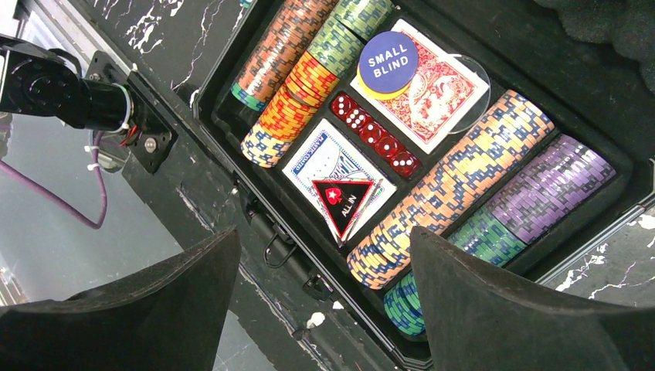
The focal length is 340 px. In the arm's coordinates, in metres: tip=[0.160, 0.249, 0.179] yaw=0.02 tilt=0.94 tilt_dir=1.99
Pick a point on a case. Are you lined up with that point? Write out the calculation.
Case: at (569, 75)
Spot straight below the gripper: (396, 208)
Gap right in the picture ~ 0.108 m
Gap up in the picture ~ 0.083 m
Picture right, in the arm's axes = (cos(yaw), sin(yaw)) = (cos(0.02), sin(0.02)) = (1.000, 0.020)
Picture up, in the arm's axes = (-sin(yaw), cos(yaw)) = (-0.020, 1.000)
Move = gap right * picture right + gap up * picture up = 0.108 * (1.000, 0.020) + 0.083 * (-0.020, 1.000) = (0.106, 0.085) m
New position = tip + move = (0.160, 0.249) + (0.106, 0.085) = (0.266, 0.334) m
Distance to move = sqrt(0.106**2 + 0.085**2) = 0.136 m
Lined up (within 0.02 m)? 0.136 >= 0.02, so no
